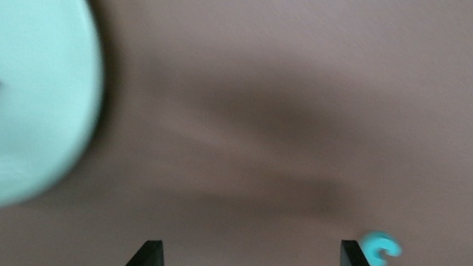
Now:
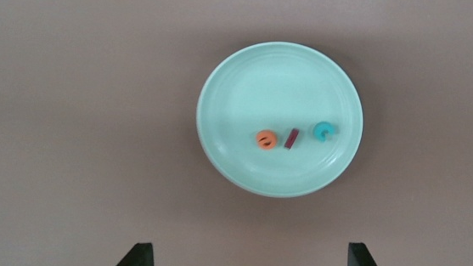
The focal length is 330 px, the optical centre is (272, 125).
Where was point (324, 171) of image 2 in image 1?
[24, 175]
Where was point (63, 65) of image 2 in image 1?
out of view
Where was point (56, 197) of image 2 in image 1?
out of view
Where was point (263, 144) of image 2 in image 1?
out of view
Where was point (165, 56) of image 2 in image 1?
out of view
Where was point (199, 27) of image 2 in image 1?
out of view
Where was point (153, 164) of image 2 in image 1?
out of view
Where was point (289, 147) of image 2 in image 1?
out of view
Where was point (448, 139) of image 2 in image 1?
[262, 186]
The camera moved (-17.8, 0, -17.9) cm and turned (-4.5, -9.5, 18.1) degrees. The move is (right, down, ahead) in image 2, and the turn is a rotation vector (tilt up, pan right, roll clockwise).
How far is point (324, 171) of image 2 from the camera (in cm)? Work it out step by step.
In image 1: (24, 175)
Lens distortion: small
Corrected for the turn = (24, 175) rotated by (4.5, 9.5, -18.1) degrees = (123, 204)
Disparity in x = 123 - 324 = -201 px
Pixels from centre = 123 - 272 = -149 px
Depth = (focal length · move right - pixels from centre · move ahead) / disparity = (330 · (-17.8) - (-149) · (-17.9)) / (-201) = (-5874 - 2667.1) / (-201) = -8541.1 / (-201) = 42.5 cm
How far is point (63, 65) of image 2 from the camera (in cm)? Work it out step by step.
In image 1: out of view, so can't triangulate
Depth ≈ 41.6 cm
